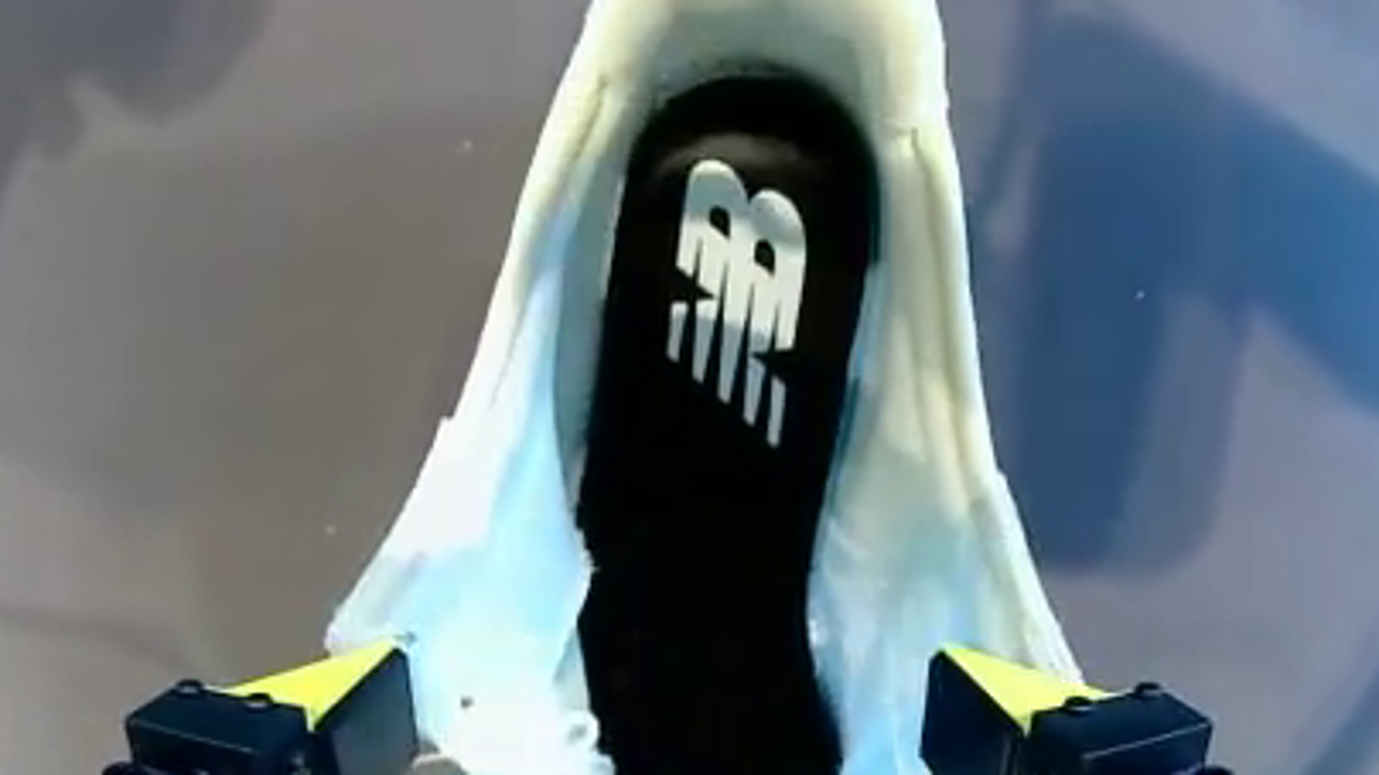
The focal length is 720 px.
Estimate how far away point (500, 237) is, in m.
0.190
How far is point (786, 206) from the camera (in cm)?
14.8
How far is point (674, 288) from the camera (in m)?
0.156
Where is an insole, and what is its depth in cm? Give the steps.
Pixel: (742, 247)
Edges: (589, 451), (830, 468)
Apparent size = √((830 - 589)² + (468 - 451)²) = 242 px
True size ≈ 5.4 cm
Distance = focal length × true size / apparent size = 720 × 5.4 / 242 = 16.1 cm
